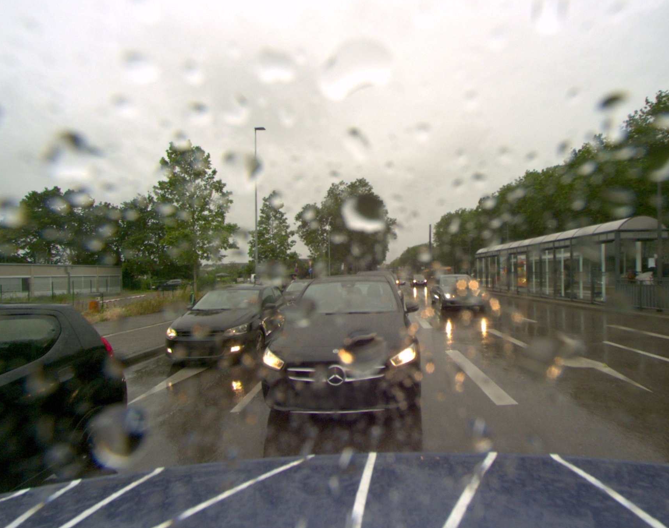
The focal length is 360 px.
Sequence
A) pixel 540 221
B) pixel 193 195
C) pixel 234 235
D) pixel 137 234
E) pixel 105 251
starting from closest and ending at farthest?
pixel 193 195
pixel 234 235
pixel 540 221
pixel 137 234
pixel 105 251

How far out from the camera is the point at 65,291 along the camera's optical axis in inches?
1950

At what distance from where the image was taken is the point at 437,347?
7.54m

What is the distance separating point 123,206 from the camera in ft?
202

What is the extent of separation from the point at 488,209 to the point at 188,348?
64.9 m

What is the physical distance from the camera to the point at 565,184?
39641 millimetres

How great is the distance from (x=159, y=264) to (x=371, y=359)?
61.7m

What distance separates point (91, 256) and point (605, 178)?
72910mm

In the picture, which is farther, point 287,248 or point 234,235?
point 287,248

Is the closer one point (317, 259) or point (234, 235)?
point (234, 235)

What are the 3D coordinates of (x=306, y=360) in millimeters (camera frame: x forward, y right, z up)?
(3432, -241, -928)

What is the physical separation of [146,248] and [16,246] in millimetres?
19635

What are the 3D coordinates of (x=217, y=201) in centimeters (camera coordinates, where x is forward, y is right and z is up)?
(2065, -629, 341)

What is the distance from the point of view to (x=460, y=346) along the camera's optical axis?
7.47 metres

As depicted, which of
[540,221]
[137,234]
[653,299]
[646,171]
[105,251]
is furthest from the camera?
[105,251]

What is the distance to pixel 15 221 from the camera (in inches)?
2380

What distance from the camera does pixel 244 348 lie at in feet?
20.9

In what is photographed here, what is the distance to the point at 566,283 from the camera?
15.5 m

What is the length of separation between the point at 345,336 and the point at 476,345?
482cm

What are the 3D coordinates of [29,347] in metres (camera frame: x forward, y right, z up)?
(2.88, -2.22, -0.62)

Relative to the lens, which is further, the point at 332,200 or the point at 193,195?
the point at 332,200

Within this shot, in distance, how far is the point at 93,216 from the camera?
6141cm

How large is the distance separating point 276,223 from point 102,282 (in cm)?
3705
